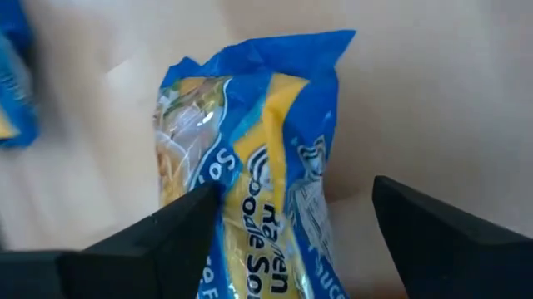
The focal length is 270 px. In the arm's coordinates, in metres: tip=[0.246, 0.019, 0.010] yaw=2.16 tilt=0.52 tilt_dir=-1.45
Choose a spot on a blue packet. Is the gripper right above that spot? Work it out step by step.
Blue packet: at (251, 167)
Going straight down, the gripper lands at: (291, 196)
Gap right in the picture ≈ -0.006 m
Gap up in the picture ≈ 0.015 m
Picture right, in the arm's axes = (cos(yaw), sin(yaw)) = (cos(2.16), sin(2.16)) = (-0.556, 0.831)
Picture up, in the arm's axes = (-sin(yaw), cos(yaw)) = (-0.831, -0.556)
Move = gap right × picture right + gap up × picture up = -0.006 × (-0.556, 0.831) + 0.015 × (-0.831, -0.556) = (-0.009, -0.013) m
Target = tip + move = (0.246, 0.019) + (-0.009, -0.013) = (0.237, 0.006) m
Length of the move = √((-0.009)² + (-0.013)²) = 0.016 m
Lined up (within 0.02 m)? 0.016 < 0.02, so yes
